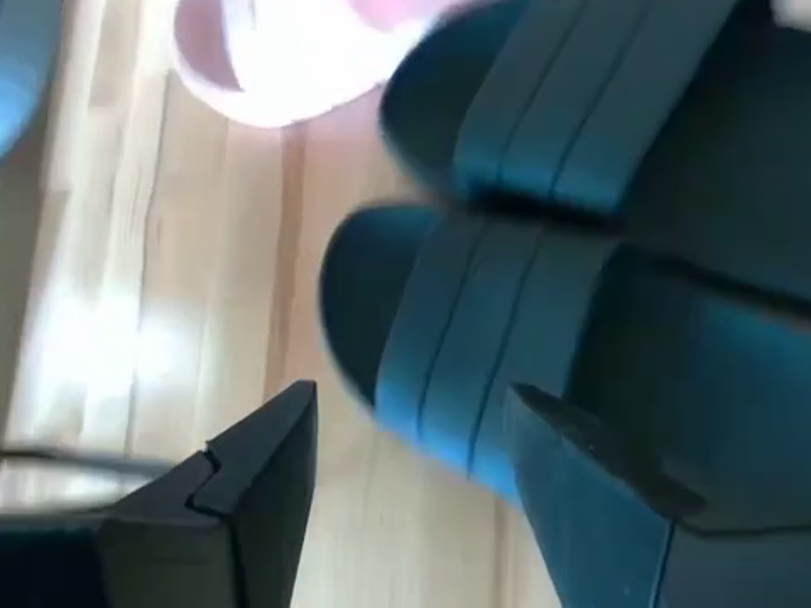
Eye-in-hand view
Question: am i left of the black slide seen at (507, 304)
Write 1 for yes and 0 for no.
Answer: 1

Question: Report the distance the black slide seen at (507, 304) lies ahead of the fingertips along the gripper's heading.
Answer: ~6 cm

